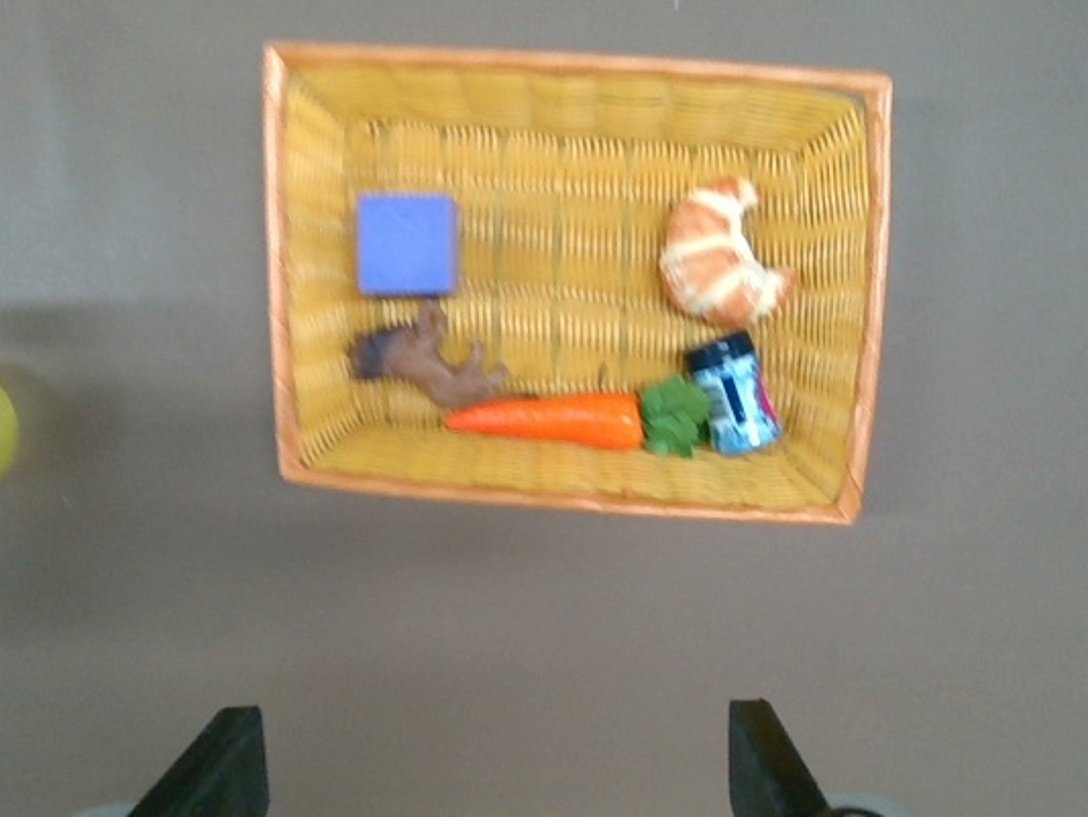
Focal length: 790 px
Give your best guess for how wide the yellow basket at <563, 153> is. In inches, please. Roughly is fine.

approximately 16 in

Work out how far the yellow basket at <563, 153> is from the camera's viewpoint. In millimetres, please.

approximately 560 mm

